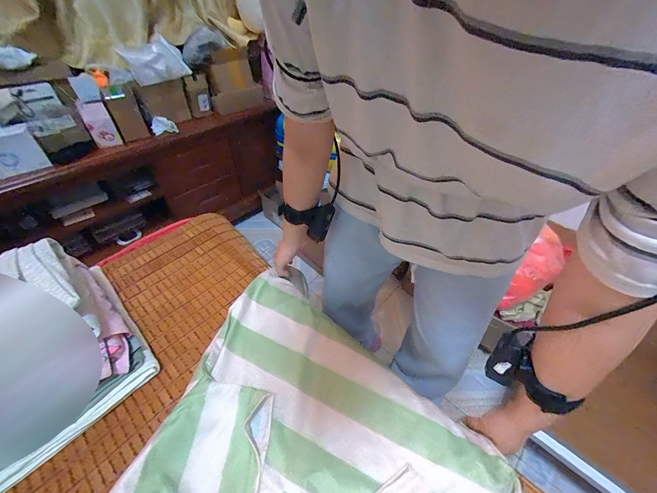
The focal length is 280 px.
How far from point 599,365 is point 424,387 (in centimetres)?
39.9

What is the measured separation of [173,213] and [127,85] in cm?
49.6

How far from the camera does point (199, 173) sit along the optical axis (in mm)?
1228

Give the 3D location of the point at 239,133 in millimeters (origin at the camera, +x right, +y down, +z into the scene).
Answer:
(-403, -511, 1262)

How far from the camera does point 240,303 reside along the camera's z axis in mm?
565

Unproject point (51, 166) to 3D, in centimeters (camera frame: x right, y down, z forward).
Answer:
(-83.7, -24.3, 84.5)

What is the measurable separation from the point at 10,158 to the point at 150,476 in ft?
3.166

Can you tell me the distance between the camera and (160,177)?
111.3 centimetres

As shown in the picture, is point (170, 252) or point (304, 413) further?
point (170, 252)

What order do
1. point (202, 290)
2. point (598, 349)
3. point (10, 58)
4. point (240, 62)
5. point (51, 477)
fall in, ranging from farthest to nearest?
1. point (240, 62)
2. point (10, 58)
3. point (202, 290)
4. point (51, 477)
5. point (598, 349)

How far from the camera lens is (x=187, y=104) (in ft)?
3.475

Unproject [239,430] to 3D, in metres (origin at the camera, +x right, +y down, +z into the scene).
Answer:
(-0.130, 0.270, 0.410)

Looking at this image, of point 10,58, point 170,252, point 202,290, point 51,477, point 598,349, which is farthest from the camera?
point 10,58

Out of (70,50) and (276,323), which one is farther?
(70,50)

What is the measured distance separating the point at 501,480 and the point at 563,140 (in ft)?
1.458

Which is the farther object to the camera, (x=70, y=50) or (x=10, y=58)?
(x=70, y=50)

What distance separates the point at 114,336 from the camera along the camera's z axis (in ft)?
1.468

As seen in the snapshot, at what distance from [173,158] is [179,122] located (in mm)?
142

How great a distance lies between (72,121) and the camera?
919mm

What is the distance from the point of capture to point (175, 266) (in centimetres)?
65.1

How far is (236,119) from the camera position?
1.231 m

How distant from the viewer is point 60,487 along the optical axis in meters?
0.376

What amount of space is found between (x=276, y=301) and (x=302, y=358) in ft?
0.443
